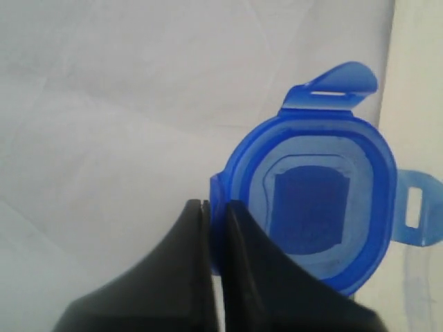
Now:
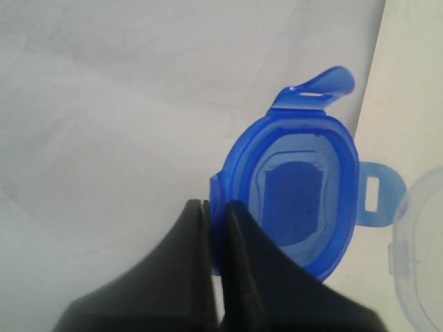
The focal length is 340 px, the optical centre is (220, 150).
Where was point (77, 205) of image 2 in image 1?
[100, 234]
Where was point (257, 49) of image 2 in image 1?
[266, 68]
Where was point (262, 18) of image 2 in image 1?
[270, 37]
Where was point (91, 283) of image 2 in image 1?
hidden
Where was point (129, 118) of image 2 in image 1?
[145, 146]
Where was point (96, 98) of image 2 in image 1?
[113, 129]
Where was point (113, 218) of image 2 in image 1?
[134, 245]
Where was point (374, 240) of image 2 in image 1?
[401, 256]
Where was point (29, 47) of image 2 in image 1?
[48, 86]
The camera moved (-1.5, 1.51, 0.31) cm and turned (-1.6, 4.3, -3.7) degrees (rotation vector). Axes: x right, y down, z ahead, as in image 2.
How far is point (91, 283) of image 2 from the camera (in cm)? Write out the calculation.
In image 1: hidden, so can't triangulate
Estimated depth ≈ 39.0 cm
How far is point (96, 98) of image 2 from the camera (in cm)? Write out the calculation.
In image 1: (113, 129)
Lens distortion: small
With the camera's turn undone = (113, 129) rotated by (1.6, -4.3, 3.7) degrees = (86, 111)
Shift in y = 111 − 98 = 13 px
Pixels from centre = 111 − 150 = -39 px
Depth = (focal length × move down − pixels from centre × move ahead) ÷ shift = (340 × 1.51 − (-39) × 0.31) ÷ 13 = (513.4 − (-12.09)) ÷ 13 = 525.49 ÷ 13 = 40.4 cm
